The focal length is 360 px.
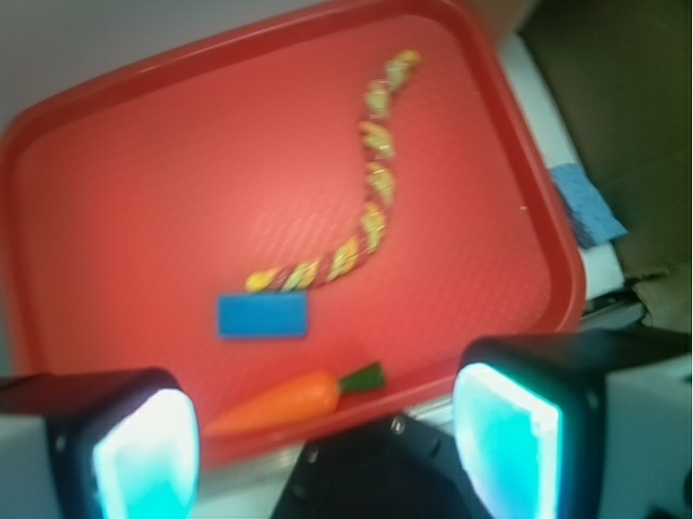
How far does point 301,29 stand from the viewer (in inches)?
10.61

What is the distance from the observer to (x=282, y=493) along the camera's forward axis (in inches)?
9.30

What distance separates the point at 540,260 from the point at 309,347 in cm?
18.1

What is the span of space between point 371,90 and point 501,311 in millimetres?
192

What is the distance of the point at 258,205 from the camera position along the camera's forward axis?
0.262 metres

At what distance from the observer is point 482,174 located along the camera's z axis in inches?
10.39

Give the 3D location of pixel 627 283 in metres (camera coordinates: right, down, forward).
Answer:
(0.233, 0.015, 0.262)

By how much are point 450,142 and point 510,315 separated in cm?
13.5

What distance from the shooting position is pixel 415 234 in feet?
0.852

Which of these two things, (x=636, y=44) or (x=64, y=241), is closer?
(x=636, y=44)

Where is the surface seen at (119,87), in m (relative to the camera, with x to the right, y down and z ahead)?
(-0.163, -0.138, 0.265)

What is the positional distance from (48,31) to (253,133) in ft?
0.683

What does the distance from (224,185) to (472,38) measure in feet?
0.717

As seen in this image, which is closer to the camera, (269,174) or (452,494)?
(452,494)

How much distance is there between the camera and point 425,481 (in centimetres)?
21.9

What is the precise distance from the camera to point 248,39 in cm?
26.5

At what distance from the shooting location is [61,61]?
27.2cm

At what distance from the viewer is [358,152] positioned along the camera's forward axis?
0.266m

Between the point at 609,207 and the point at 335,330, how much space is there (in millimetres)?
230

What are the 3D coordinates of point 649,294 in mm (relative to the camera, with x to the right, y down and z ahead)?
(243, 23, 251)

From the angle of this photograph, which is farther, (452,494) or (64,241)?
(64,241)
